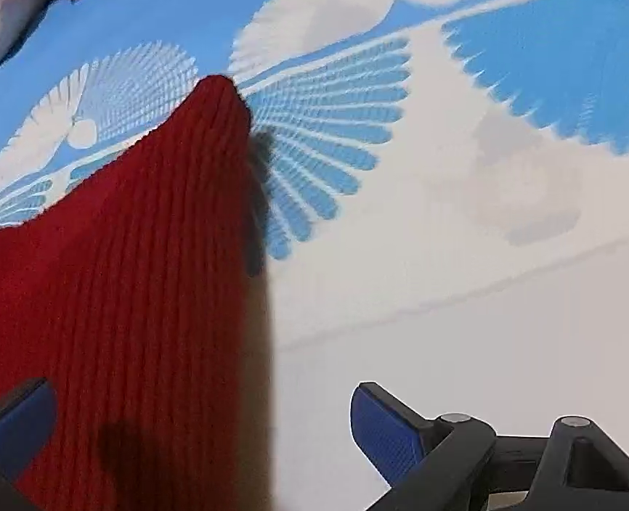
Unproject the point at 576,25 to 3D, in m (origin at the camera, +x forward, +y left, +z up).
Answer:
(0.264, -0.155, 0.127)

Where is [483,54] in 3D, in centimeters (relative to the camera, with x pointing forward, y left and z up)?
(28.2, -9.9, 11.1)

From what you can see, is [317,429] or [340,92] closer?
[317,429]

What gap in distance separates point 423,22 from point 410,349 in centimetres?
21.3

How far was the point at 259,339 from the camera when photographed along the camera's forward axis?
244 millimetres

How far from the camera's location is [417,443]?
0.323 ft

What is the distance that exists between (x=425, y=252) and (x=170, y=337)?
11.6cm

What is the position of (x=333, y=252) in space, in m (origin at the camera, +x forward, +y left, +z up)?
(0.254, -0.009, 0.001)

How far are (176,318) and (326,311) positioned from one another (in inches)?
2.98

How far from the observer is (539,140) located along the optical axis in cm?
23.8

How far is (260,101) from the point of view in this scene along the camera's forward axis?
339 mm

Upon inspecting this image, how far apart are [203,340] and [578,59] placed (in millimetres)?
236

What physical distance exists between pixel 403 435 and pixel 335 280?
0.144m

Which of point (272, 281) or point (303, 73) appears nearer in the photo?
point (272, 281)

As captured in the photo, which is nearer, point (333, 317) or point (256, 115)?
point (333, 317)

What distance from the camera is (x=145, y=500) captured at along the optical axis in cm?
14.8

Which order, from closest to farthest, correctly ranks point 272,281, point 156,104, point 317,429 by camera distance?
point 317,429
point 272,281
point 156,104

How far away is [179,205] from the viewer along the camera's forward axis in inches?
8.36

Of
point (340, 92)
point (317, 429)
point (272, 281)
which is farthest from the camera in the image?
point (340, 92)

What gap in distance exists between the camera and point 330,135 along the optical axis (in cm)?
29.7

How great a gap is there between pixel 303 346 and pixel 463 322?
0.070 meters

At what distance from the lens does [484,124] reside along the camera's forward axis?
0.257m

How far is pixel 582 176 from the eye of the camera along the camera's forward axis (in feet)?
0.722
